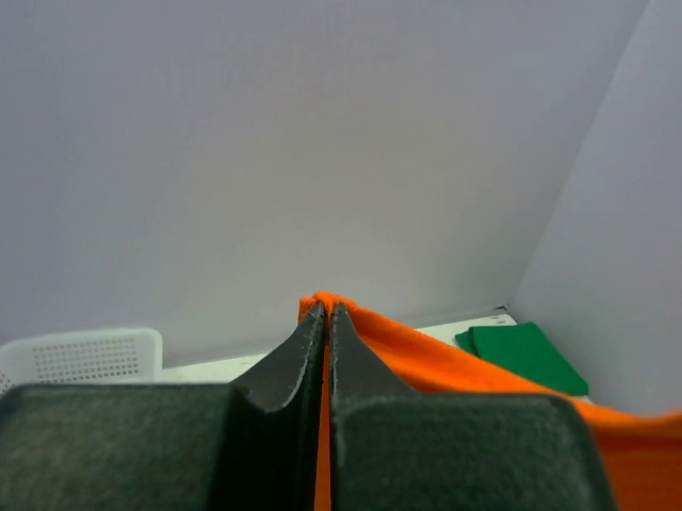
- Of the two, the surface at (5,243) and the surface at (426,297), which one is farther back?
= surface at (426,297)
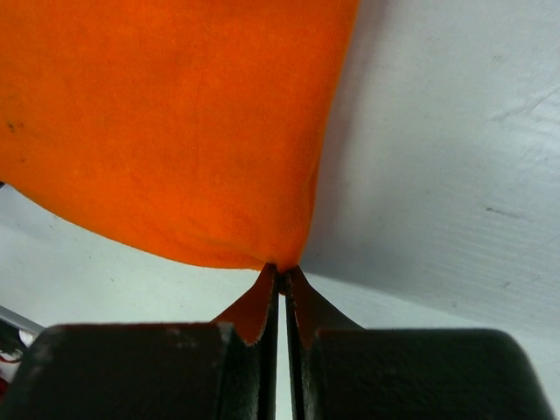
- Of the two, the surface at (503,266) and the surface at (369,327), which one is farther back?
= surface at (369,327)
